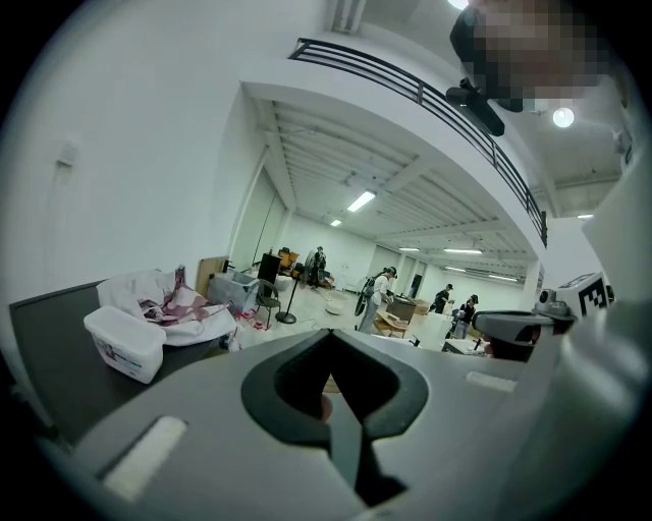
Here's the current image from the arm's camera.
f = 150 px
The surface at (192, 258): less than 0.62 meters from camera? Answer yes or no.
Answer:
no
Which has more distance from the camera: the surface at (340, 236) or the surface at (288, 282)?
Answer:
surface at (340, 236)
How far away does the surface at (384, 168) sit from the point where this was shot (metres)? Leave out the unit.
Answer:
2.01
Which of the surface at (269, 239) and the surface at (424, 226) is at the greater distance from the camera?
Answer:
surface at (269, 239)
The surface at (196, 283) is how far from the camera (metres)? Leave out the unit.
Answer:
1.33
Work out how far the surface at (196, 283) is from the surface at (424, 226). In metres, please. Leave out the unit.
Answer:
4.65
